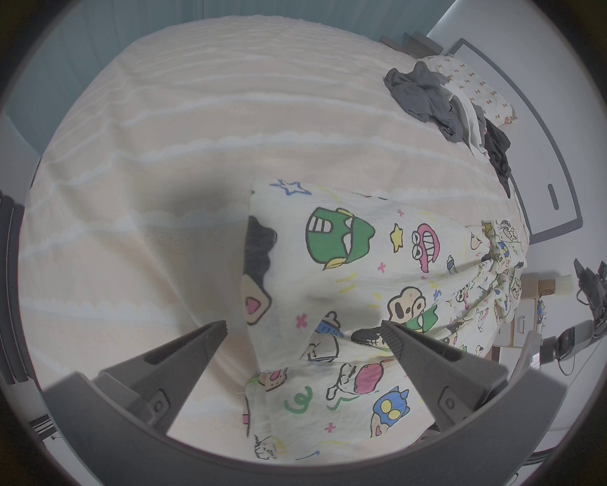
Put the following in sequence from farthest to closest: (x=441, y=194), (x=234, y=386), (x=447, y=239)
(x=441, y=194) → (x=447, y=239) → (x=234, y=386)

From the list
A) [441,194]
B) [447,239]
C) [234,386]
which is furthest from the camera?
[441,194]

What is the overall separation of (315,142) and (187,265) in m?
0.164

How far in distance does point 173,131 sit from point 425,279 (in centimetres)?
28.3

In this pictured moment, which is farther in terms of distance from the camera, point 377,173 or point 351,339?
point 377,173

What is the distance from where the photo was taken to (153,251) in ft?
0.311

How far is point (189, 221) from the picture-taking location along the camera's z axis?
0.109 metres

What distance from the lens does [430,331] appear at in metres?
0.122

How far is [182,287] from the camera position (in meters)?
0.096

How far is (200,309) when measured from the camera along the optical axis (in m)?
0.096

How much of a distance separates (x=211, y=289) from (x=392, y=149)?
0.851 feet

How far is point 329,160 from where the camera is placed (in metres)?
0.153

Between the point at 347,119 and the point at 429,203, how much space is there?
0.154 metres

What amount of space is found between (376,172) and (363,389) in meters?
0.204

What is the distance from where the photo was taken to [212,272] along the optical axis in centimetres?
10.5

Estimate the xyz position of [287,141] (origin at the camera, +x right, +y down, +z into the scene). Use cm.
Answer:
(-1.6, -10.2, 14.8)

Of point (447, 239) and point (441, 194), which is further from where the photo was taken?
point (441, 194)

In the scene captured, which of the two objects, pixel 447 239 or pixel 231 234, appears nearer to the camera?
pixel 231 234

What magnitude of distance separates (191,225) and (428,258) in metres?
0.216

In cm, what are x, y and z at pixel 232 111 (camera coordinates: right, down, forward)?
(-7.8, -14.6, 14.3)

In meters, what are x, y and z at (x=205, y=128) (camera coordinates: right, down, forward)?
(-0.100, -0.118, 0.131)

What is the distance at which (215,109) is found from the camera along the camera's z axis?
0.457ft

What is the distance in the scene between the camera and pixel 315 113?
16.9 cm
